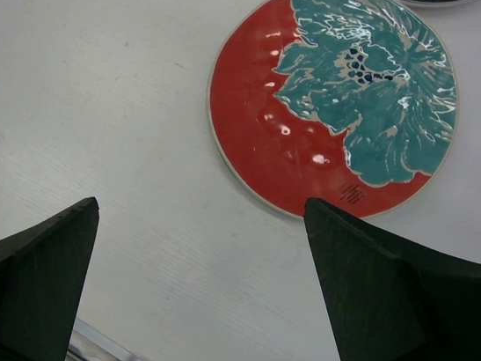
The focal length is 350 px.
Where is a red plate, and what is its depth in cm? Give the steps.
Location: (270, 133)
Edges: (210, 101), (457, 101)
Size in the image = 457 - 210 = 247 px
Physical size ≈ 21.1 cm
Distance = focal length * physical size / size in the image = 350 * 21.1 / 247 = 29.9 cm
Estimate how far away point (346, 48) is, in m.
0.31
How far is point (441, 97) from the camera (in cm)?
29.4
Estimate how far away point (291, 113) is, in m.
0.31
